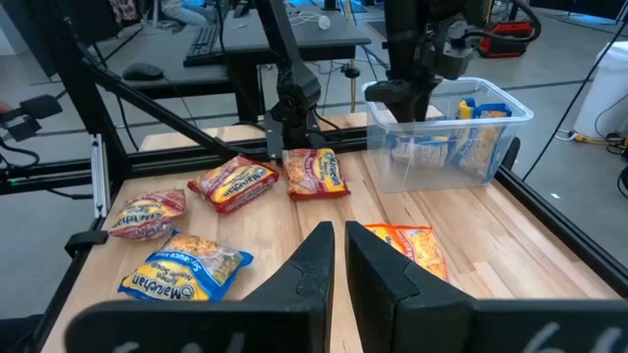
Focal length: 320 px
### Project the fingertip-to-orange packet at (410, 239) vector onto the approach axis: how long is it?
29.9cm

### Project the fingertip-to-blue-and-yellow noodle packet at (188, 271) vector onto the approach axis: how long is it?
24.7cm

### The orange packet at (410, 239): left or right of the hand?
right

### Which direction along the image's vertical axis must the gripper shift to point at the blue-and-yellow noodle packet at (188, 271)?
down

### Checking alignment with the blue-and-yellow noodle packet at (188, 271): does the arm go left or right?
left

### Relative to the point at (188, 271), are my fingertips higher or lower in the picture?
higher

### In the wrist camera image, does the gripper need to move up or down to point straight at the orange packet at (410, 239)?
down

